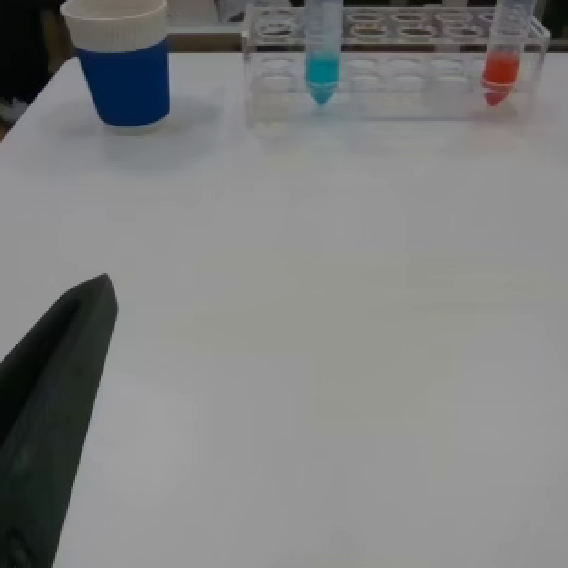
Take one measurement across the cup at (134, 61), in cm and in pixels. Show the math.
Real span ≈ 6.4 cm
Endpoints: (81, 63), (167, 60)
Apparent span = √((167 - 81)² + (63 - 60)²) = 86 px
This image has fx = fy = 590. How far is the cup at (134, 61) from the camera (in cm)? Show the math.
Distance = focal length · real span / apparent span = 590 · 6.4 / 86 = 43.9 cm
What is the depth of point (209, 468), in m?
0.257
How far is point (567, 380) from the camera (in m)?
0.294
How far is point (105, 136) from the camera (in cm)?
48.0
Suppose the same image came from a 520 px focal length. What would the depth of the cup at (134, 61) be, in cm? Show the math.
Distance = focal length · real span / apparent span = 520 · 6.4 / 86 = 38.7 cm
